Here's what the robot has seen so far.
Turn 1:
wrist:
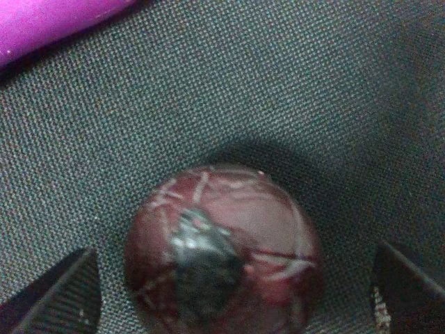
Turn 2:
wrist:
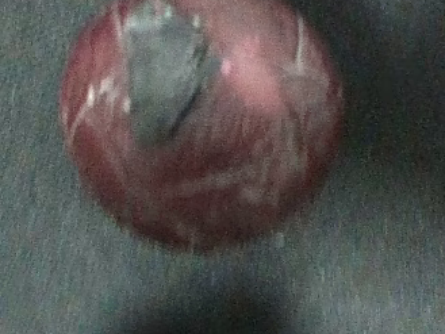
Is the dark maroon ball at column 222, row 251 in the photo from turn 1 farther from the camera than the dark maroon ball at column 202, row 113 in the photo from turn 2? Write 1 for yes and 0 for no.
0
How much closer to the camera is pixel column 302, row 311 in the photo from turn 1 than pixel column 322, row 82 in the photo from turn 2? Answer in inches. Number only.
1.8
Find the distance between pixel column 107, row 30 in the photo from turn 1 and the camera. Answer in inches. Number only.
6.4
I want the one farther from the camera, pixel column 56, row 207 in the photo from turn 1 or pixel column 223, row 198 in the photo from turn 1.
pixel column 56, row 207 in the photo from turn 1
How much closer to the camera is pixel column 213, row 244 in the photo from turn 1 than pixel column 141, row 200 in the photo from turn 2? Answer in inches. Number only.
1.9
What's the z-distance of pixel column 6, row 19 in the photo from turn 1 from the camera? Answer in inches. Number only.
5.2
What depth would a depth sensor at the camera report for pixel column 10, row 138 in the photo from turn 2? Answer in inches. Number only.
7.7
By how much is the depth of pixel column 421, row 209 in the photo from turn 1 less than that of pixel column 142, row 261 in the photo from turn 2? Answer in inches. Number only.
1.6
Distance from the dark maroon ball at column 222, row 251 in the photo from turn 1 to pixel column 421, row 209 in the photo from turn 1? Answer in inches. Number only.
3.6
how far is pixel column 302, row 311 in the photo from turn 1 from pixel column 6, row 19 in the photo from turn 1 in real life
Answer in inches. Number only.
4.9
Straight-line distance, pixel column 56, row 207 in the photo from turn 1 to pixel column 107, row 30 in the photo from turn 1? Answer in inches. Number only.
2.7
